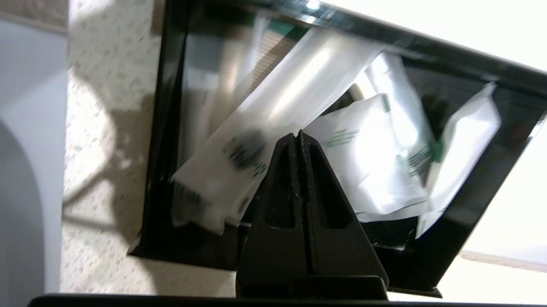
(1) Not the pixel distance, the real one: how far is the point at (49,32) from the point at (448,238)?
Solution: Approximately 479mm.
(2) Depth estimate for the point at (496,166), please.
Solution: Approximately 168mm.
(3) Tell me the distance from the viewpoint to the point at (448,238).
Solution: Approximately 189mm.
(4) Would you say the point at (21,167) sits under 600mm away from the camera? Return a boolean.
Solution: True
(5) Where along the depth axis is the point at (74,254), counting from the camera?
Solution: Approximately 204mm.
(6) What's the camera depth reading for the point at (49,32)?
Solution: Approximately 346mm.
